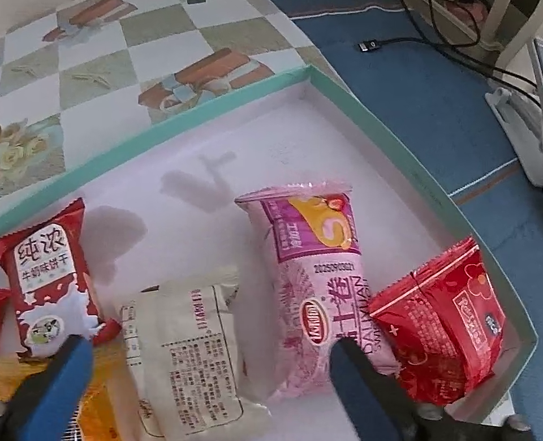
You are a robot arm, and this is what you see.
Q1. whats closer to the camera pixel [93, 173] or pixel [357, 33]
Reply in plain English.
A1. Weighing pixel [93, 173] against pixel [357, 33] for camera distance, the nearer is pixel [93, 173].

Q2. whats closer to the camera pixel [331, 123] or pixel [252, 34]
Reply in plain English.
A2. Weighing pixel [331, 123] against pixel [252, 34] for camera distance, the nearer is pixel [331, 123].

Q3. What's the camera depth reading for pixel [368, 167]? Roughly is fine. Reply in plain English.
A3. The camera depth at pixel [368, 167] is 22 cm.

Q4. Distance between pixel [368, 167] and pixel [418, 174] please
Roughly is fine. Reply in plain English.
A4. A straight line from pixel [368, 167] to pixel [418, 174] would be 4 cm long.

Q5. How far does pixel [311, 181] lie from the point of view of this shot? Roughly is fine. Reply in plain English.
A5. Pixel [311, 181] has a depth from the camera of 21 cm.

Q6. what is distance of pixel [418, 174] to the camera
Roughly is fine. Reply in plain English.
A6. Relative to the camera, pixel [418, 174] sits at a depth of 20 cm.

